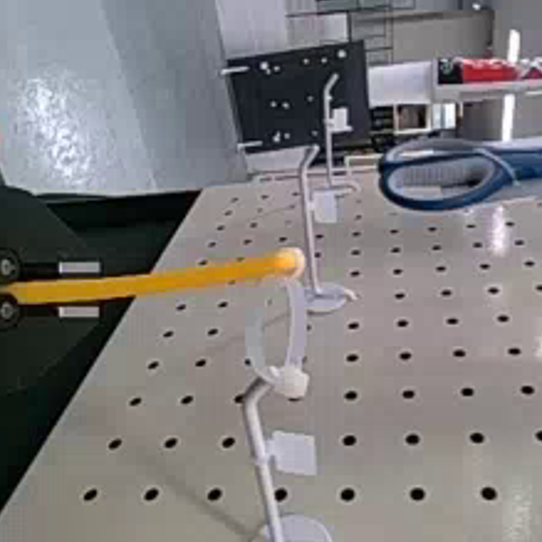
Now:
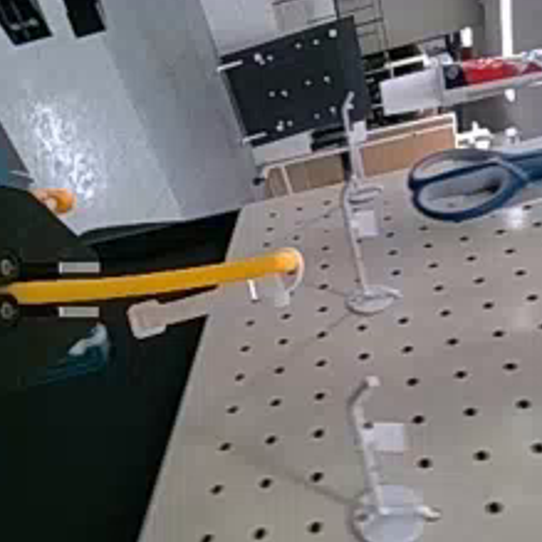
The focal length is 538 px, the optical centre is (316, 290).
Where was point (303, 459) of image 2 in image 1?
[203, 471]
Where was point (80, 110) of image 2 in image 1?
[72, 85]
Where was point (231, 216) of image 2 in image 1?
[190, 197]
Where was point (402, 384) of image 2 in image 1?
[339, 397]
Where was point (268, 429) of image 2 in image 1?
[171, 430]
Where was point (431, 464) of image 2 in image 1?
[356, 496]
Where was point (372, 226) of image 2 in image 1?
[332, 212]
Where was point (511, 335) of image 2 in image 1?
[473, 356]
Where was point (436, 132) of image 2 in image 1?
hidden
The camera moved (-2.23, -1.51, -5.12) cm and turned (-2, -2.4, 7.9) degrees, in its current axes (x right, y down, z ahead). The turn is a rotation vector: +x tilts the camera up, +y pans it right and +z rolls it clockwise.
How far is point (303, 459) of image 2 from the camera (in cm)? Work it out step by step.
In image 1: (203, 471)
Lens distortion: small
With the camera's turn undone = (203, 471) rotated by (2, 2.4, -7.9) degrees = (252, 461)
Disparity in x = 252 - 303 = -51 px
Pixels from centre = 252 - 316 = -64 px
Depth = (focal length × move right - pixels from centre × move ahead) / disparity = (538 × (-2.23) - (-64) × (-5.12)) / (-51) = (-1199.74 - 327.68) / (-51) = -1527.42 / (-51) = 29.9 cm
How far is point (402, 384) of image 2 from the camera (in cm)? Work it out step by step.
In image 1: (339, 397)
Lens distortion: small
With the camera's turn undone = (339, 397) rotated by (2, 2.4, -7.9) degrees = (375, 372)
Disparity in x = 375 - 402 = -27 px
Pixels from centre = 375 - 316 = 59 px
Depth = (focal length × move right - pixels from centre × move ahead) / disparity = (538 × (-2.23) - 59 × (-5.12)) / (-27) = (-1199.74 - (-302.08)) / (-27) = -897.66 / (-27) = 33.2 cm
